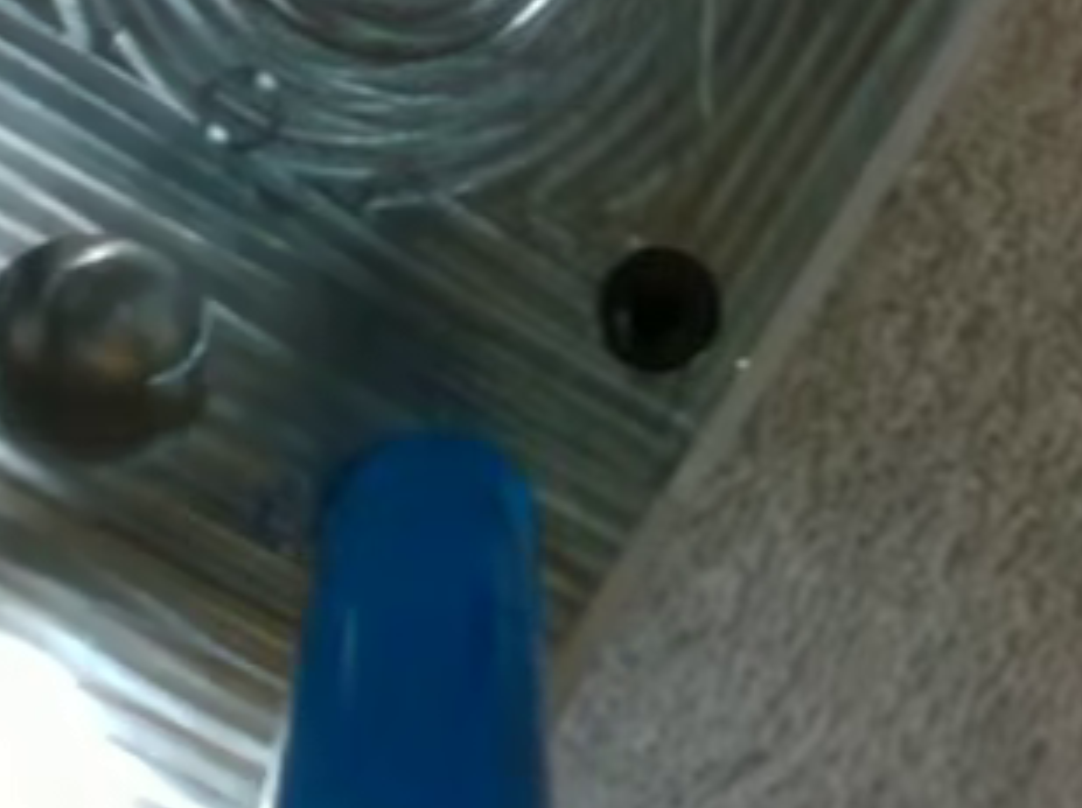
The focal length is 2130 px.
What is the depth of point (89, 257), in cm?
16.8
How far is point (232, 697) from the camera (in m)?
0.176
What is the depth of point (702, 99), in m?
0.175
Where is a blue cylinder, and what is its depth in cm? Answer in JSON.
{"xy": [414, 736], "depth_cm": 13.2}
